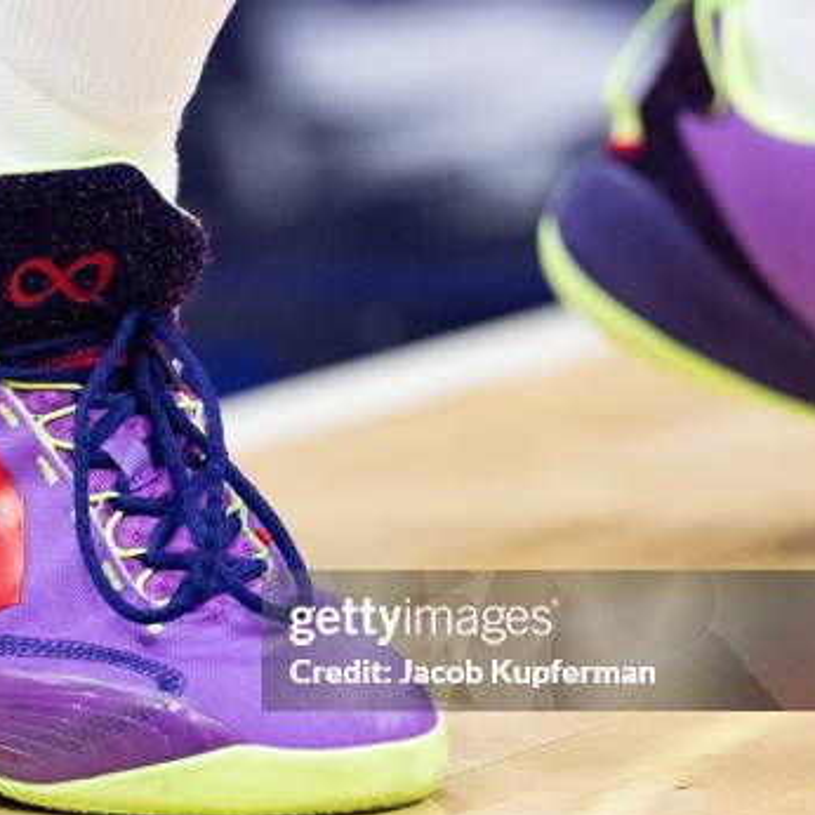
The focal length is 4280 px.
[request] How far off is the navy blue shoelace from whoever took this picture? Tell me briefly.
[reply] 4.9 feet or so.
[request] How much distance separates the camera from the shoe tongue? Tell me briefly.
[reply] Roughly 4.9 feet from the viewpoint.
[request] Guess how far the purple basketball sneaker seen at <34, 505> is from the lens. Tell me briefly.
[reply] Looks like 4.9 feet.
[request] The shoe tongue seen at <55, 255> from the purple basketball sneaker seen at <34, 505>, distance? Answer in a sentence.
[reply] That's roughly 0.3 feet.
